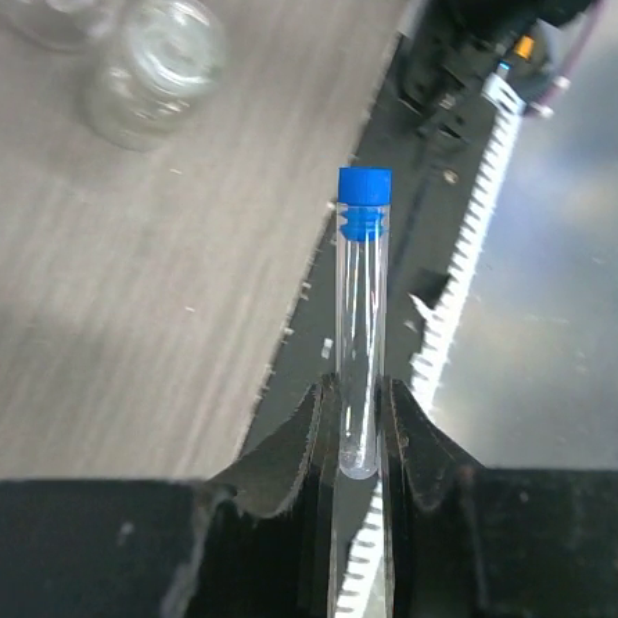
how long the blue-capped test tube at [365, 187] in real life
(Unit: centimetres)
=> 7.8 cm
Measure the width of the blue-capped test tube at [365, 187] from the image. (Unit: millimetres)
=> 12 mm
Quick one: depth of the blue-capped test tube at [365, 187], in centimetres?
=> 12.6 cm
